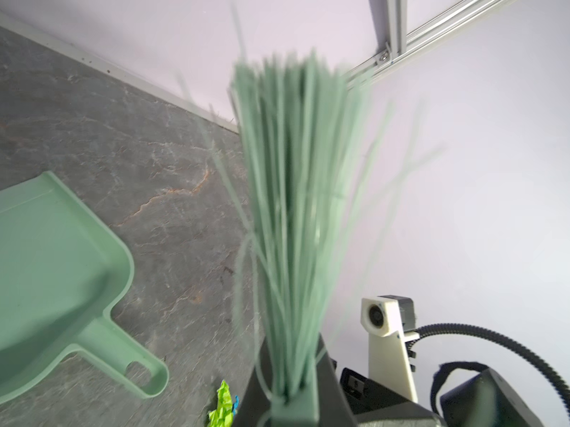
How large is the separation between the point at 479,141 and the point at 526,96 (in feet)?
0.343

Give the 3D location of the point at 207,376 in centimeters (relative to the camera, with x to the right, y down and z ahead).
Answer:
(-9.9, 19.6, 31.2)

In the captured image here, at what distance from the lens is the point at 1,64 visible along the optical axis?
23.0 cm

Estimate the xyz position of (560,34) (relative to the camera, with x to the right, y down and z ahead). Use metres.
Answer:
(0.514, -0.313, 0.440)

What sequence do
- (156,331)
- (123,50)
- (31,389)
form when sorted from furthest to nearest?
(123,50)
(156,331)
(31,389)

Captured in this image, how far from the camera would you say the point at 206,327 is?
33.4cm

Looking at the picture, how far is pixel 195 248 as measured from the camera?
362mm

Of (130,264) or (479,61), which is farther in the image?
(479,61)

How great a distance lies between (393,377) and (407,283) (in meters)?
0.401

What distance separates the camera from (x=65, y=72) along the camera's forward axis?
27.8 centimetres

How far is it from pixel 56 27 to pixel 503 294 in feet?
2.735

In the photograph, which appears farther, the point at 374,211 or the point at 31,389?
the point at 374,211

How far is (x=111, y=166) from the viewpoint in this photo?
0.953 ft

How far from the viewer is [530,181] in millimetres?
471

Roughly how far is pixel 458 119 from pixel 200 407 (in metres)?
0.671

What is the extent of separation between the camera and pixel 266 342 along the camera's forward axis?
71mm

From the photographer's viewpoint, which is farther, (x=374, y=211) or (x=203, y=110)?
(x=374, y=211)

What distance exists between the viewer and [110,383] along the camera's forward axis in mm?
228

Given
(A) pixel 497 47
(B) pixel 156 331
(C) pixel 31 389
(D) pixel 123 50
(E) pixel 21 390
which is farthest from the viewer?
(A) pixel 497 47

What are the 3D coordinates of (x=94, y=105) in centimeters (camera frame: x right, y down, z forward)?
(-23.5, -12.5, 29.6)

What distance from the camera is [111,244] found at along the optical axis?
24.7 centimetres

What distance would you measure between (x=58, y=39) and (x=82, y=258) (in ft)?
0.819

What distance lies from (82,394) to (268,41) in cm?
49.4
